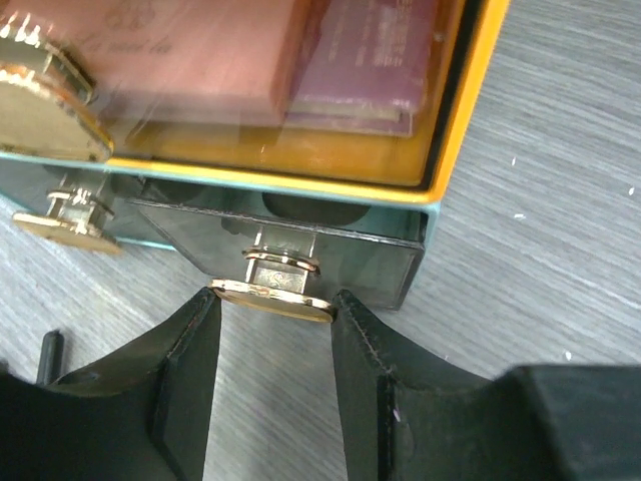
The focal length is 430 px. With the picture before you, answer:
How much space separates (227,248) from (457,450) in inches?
3.87

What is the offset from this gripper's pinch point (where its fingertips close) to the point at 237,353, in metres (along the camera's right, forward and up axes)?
(-0.016, 0.019, -0.024)

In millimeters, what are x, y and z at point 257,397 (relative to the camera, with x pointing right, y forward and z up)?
(-24, 160, -59)

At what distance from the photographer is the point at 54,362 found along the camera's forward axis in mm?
165

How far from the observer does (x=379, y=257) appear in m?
0.117

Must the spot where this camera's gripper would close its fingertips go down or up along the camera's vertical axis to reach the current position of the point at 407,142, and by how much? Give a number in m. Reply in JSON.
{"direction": "up", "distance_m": 0.041}

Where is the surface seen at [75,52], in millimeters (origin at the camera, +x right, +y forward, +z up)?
(-47, 80, 36)

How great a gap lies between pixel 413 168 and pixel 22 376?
18.1 cm

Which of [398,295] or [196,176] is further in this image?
[398,295]

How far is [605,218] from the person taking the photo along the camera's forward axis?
0.173 m

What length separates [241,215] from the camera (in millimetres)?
114

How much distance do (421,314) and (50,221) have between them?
0.445 feet

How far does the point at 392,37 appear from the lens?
94 millimetres

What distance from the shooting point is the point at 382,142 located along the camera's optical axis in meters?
0.098

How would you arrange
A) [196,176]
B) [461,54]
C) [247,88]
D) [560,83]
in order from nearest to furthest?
[461,54], [247,88], [196,176], [560,83]

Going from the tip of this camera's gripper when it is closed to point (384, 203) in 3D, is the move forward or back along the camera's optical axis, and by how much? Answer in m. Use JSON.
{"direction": "back", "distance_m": 0.046}

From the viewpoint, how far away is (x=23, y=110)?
0.073m

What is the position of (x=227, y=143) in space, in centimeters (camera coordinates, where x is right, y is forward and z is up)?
(-2.2, 10.3, 2.3)

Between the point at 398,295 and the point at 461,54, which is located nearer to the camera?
the point at 461,54

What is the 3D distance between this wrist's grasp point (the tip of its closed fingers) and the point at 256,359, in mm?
32

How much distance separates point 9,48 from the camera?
0.244 ft

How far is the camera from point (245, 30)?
8.8 cm

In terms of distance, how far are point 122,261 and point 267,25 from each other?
0.138m

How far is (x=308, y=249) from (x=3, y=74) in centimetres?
7.9

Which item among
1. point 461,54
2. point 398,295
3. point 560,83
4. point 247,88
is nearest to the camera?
point 461,54

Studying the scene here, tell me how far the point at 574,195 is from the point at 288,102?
0.136 m

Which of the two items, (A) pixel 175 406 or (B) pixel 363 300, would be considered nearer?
(A) pixel 175 406
